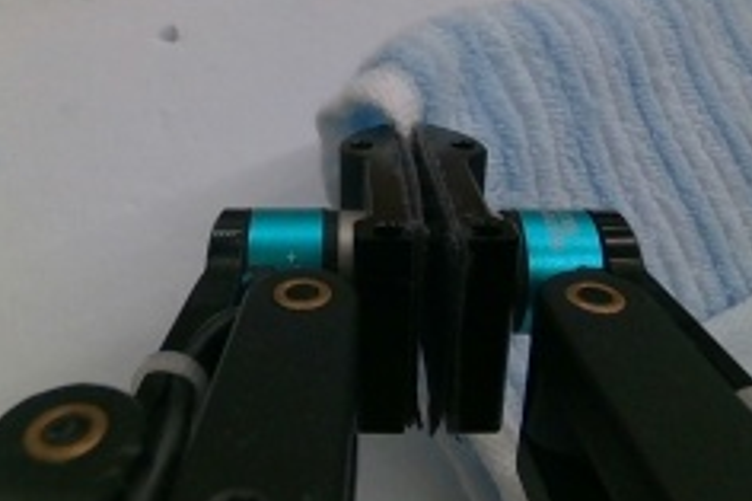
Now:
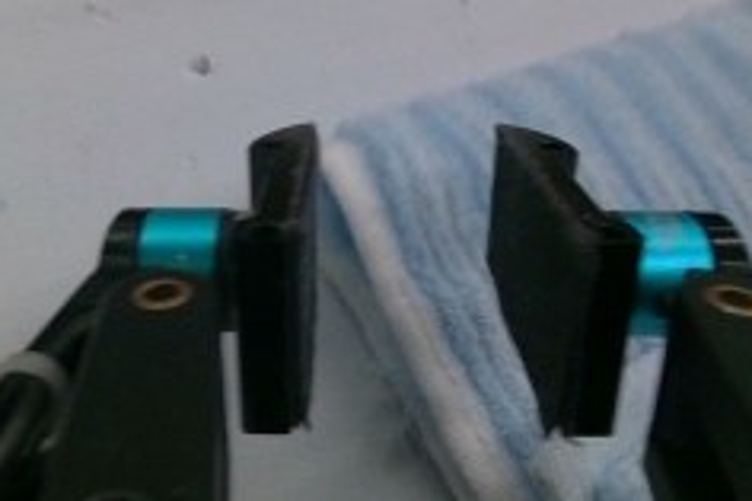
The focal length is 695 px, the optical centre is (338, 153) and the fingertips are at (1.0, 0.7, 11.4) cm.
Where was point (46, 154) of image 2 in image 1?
[32, 118]
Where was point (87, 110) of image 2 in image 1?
[67, 78]
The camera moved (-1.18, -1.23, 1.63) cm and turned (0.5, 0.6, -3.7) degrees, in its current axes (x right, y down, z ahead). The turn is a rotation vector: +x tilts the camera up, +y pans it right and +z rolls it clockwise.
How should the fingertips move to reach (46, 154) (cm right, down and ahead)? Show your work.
In image 1: (32, 118)
Lens distortion: small
Corrected for the turn = (32, 118) rotated by (-0.5, -0.6, 3.7) degrees = (26, 104)
Shift in y = 104 - 154 = -50 px
Pixels from centre = 104 - 153 = -49 px
Depth = (focal length * move down - pixels from centre * move ahead) / shift = (695 * (-1.23) - (-49) * 1.63) / (-50) = (-854.85 - (-79.87)) / (-50) = -774.98 / (-50) = 15.5 cm
Right of the camera = (x - centre x) * depth / focal length = (46 - 338) * 15.5 / 695 = -6.5 cm
Down from the camera = (y - centre y) * depth / focal length = (154 - 153) * 15.5 / 695 = 0.0 cm
From the fingertips = (right, down, depth) - fingertips = (-6.5, 0.0, 15.5) - (1.0, 0.7, 11.4) = (-7.5, -0.7, 4.1) cm
Is that point where the fingertips would close? no
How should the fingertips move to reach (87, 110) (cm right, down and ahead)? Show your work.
In image 1: (67, 78)
Lens distortion: small
Corrected for the turn = (67, 78) rotated by (-0.5, -0.6, 3.7) degrees = (64, 66)
Shift in y = 66 - 110 = -44 px
Pixels from centre = 66 - 153 = -87 px
Depth = (focal length * move down - pixels from centre * move ahead) / shift = (695 * (-1.23) - (-87) * 1.63) / (-44) = (-854.85 - (-141.81)) / (-44) = -713.04 / (-44) = 16.2 cm
Right of the camera = (x - centre x) * depth / focal length = (87 - 338) * 16.2 / 695 = -5.9 cm
Down from the camera = (y - centre y) * depth / focal length = (110 - 153) * 16.2 / 695 = -1.0 cm
From the fingertips = (right, down, depth) - fingertips = (-5.9, -1.0, 16.2) - (1.0, 0.7, 11.4) = (-6.9, -1.7, 4.8) cm
Is that point where the fingertips would close? no
